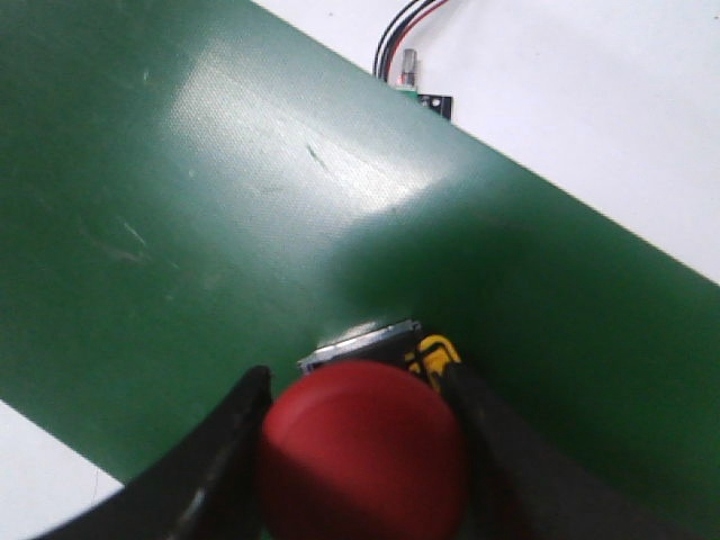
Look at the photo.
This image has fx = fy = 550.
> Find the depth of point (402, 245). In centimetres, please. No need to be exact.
17 cm.
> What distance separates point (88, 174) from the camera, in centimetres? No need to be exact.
18 cm.
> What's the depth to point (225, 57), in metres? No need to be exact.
0.17 m.
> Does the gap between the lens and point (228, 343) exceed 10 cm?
Yes.
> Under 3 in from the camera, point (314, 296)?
No.
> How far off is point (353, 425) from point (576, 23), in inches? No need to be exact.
8 in.
